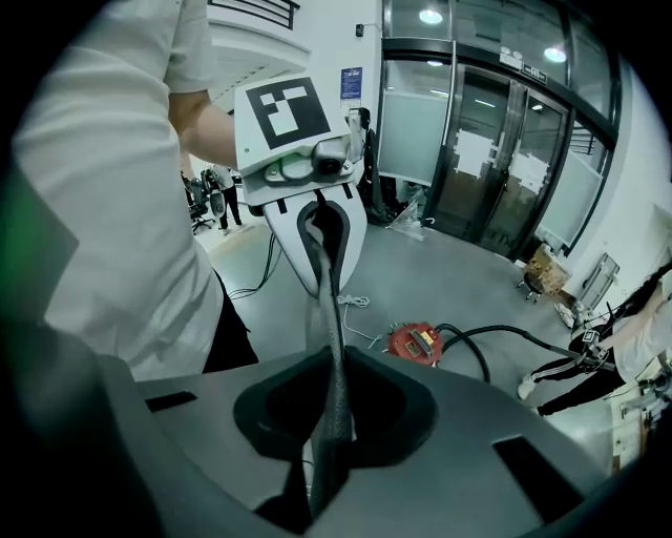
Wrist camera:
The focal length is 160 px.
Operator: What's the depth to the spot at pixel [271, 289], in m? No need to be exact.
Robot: Approx. 1.44 m
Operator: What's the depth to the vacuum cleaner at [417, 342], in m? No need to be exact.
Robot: Approx. 0.62 m
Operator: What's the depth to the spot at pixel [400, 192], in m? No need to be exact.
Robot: Approx. 2.46 m
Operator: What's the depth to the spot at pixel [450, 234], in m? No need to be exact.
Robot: Approx. 2.26 m
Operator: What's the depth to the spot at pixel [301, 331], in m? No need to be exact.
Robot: Approx. 1.14 m
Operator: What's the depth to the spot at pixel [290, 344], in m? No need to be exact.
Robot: Approx. 1.07 m
